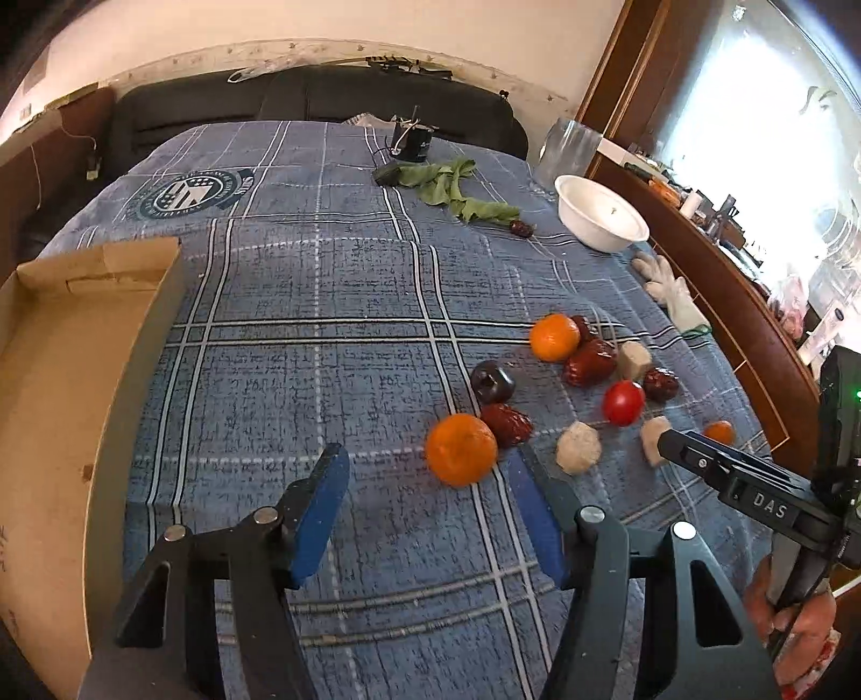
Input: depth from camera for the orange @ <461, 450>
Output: 13.9 centimeters
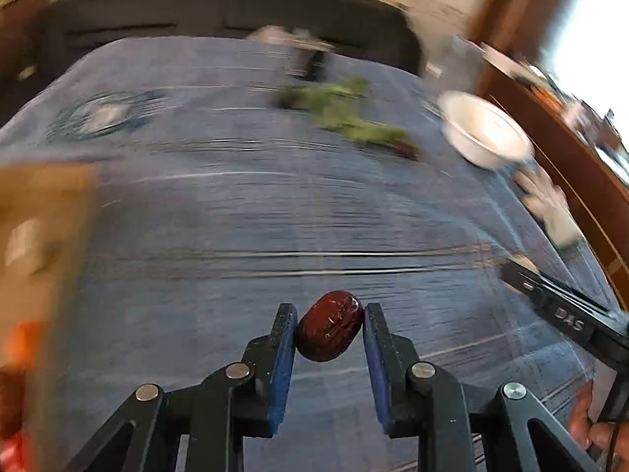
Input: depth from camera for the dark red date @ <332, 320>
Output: 10.5 centimeters
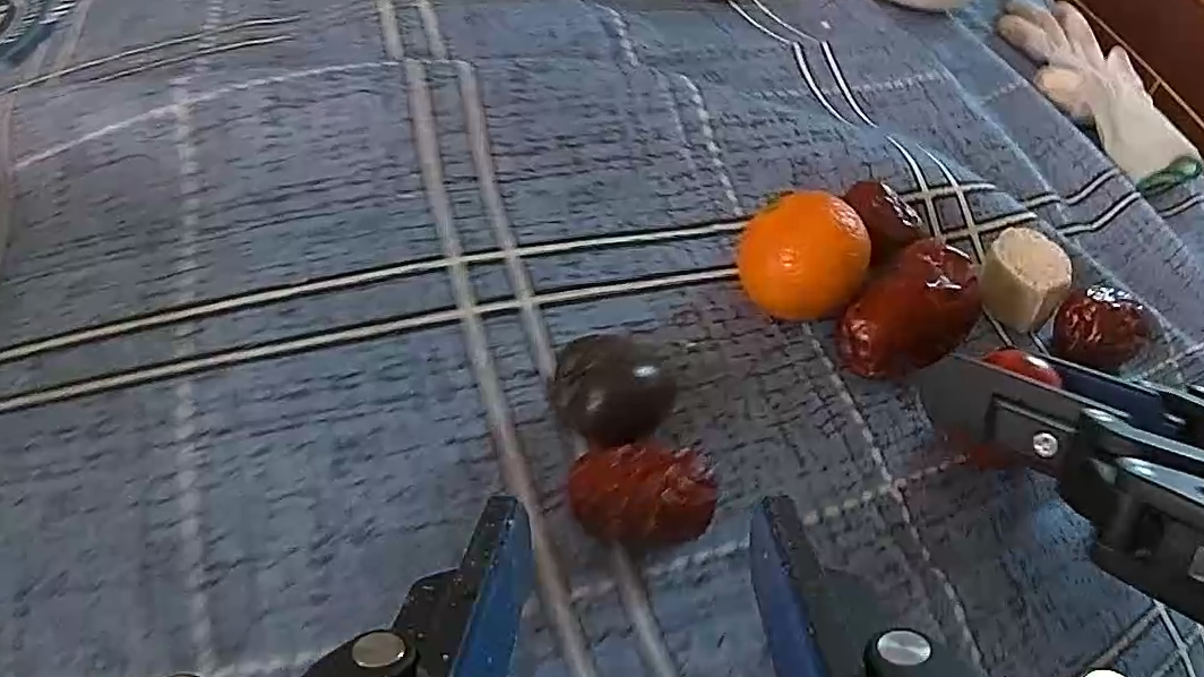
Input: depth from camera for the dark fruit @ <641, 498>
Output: 12.9 centimeters
